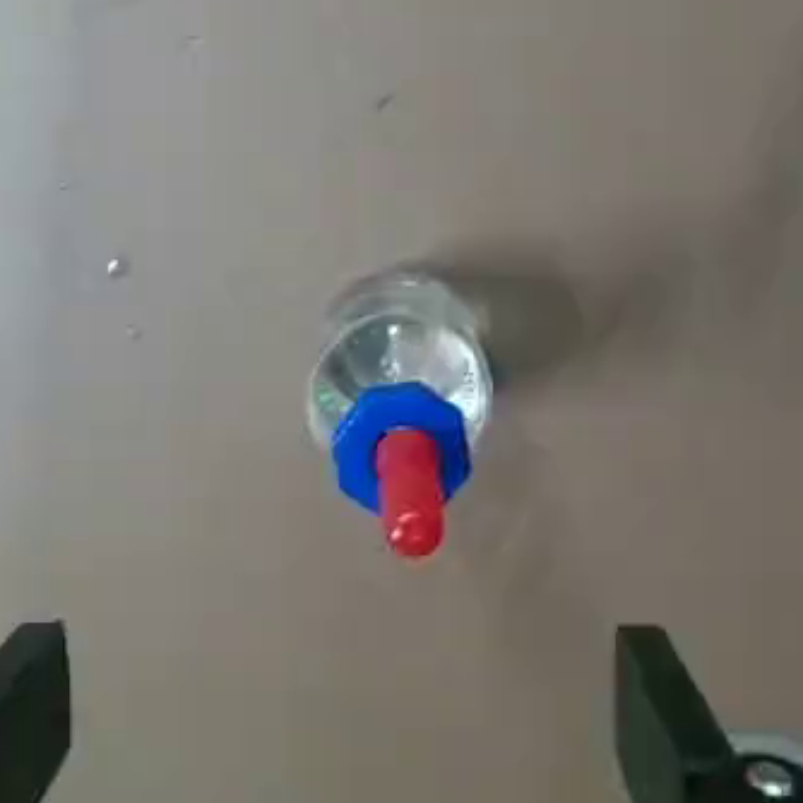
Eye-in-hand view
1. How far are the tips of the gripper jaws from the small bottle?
8.8 centimeters
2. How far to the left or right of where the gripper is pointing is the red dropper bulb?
Right by 1.1 centimeters
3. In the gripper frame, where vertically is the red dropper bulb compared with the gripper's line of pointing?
Up by 0.9 centimeters
